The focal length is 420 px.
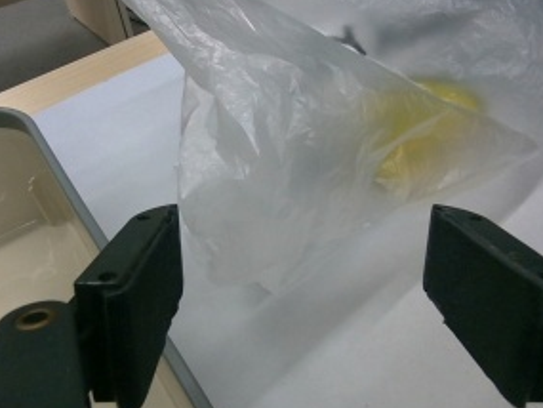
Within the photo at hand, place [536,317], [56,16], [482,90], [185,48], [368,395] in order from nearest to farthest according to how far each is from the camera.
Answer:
[536,317], [185,48], [368,395], [482,90], [56,16]

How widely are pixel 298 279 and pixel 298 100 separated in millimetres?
123

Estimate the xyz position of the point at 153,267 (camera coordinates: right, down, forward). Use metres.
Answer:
(-0.023, 0.013, 0.082)

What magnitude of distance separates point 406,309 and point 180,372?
0.494ft

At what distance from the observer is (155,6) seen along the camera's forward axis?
0.530ft

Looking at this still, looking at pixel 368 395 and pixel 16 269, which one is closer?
pixel 368 395

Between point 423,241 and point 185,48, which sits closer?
point 185,48

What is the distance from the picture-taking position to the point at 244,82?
0.515 feet

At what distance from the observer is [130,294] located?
0.07m

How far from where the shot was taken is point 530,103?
253 millimetres

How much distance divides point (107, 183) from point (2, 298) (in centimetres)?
10.3

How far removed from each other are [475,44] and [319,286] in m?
0.17

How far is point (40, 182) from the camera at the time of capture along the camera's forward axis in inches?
10.13

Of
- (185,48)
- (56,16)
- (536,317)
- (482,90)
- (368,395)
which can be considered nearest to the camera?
(536,317)

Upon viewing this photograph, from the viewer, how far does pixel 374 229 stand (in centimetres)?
27.3

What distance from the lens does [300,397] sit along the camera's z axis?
20.8 centimetres

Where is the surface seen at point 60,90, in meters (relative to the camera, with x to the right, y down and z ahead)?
(-0.221, -0.118, 0.430)

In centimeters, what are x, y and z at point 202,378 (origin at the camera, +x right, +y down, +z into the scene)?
(-3.6, 9.1, 21.4)

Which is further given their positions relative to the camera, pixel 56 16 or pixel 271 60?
pixel 56 16

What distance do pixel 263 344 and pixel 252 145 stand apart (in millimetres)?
121

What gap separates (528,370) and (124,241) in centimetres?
7.8

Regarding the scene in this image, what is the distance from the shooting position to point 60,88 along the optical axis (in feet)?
1.42

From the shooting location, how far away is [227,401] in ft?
0.68
